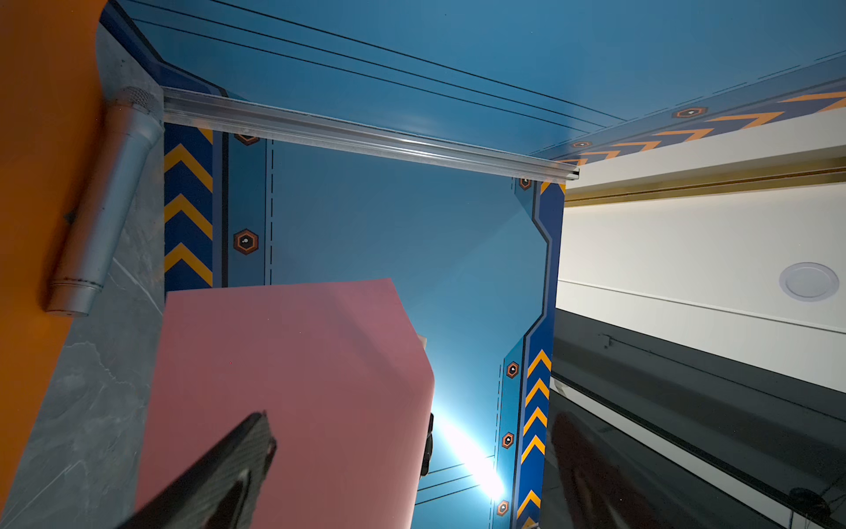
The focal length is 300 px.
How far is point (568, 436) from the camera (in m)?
0.093
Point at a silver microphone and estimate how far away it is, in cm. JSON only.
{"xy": [133, 129], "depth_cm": 31.0}
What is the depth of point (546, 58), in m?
0.366
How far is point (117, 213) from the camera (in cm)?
29.0
